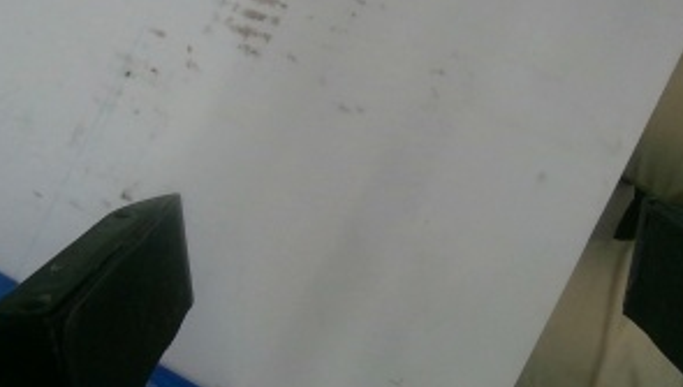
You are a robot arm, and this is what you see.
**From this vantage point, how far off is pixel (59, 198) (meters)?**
About 0.327 meters.

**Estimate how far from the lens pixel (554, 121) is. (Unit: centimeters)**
About 29.4 centimeters.

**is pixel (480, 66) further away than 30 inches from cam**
No.

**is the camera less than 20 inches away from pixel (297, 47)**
Yes.

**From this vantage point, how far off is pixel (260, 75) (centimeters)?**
About 31.4 centimeters.

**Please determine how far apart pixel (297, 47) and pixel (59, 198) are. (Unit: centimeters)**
About 18.1 centimeters.

